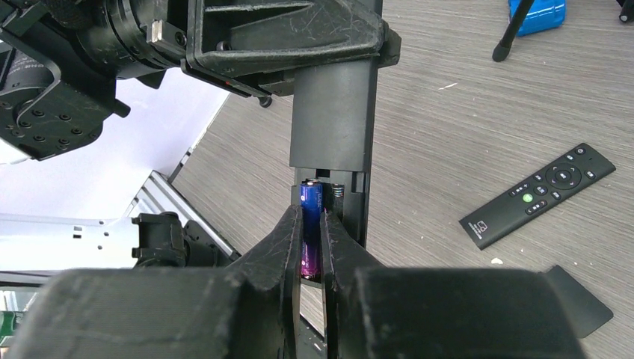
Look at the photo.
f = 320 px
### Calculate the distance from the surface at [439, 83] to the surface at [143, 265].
0.465 m

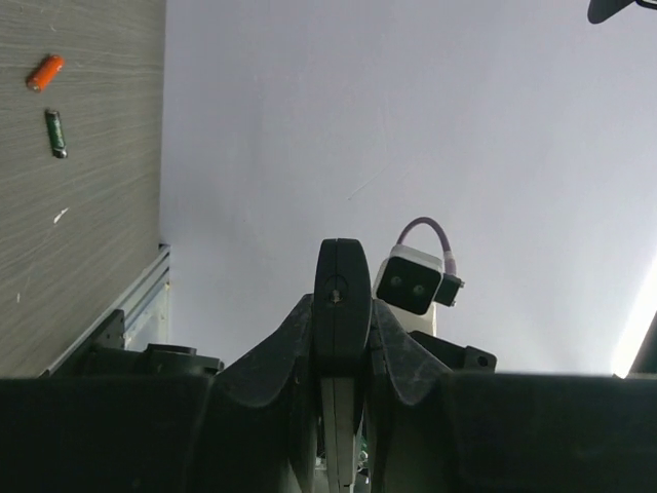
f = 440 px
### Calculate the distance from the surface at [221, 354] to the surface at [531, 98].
0.726 m

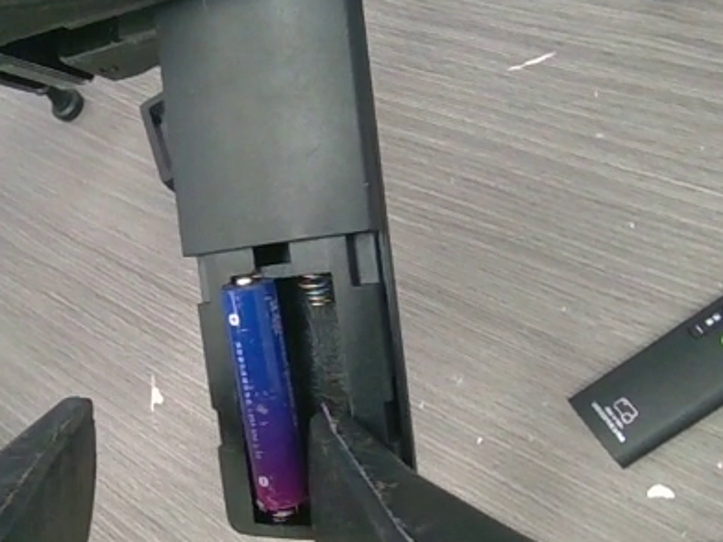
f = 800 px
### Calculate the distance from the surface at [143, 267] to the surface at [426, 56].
0.222 m

